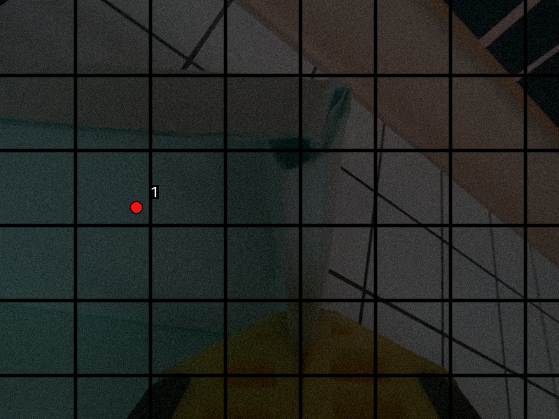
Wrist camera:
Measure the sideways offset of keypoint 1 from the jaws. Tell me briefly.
It comes to 5.9cm left.
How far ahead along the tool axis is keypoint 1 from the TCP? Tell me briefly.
4.9cm along the approach axis.
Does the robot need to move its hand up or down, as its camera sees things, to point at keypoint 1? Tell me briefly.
Needs to go up.
